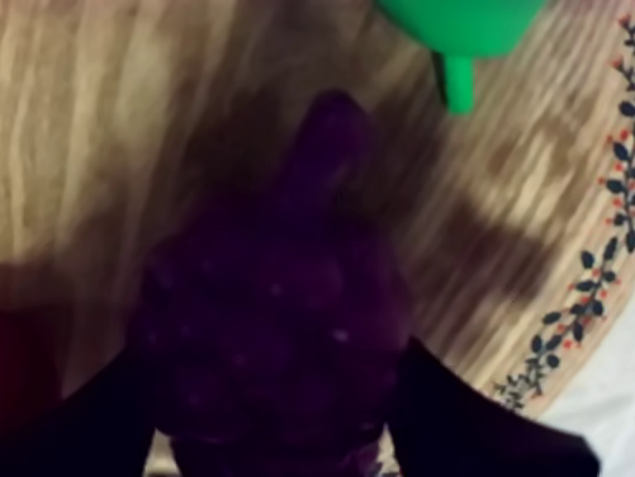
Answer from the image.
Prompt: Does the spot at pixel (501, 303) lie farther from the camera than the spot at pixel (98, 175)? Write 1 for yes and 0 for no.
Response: 1

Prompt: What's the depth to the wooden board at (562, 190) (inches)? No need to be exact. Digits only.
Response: 5

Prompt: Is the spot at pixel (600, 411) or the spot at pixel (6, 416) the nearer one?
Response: spot at pixel (6, 416)

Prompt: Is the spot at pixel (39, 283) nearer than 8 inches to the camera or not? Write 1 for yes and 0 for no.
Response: 1

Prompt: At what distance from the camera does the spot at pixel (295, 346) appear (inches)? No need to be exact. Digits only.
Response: 4

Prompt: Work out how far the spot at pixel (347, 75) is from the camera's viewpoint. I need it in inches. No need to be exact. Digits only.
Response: 5

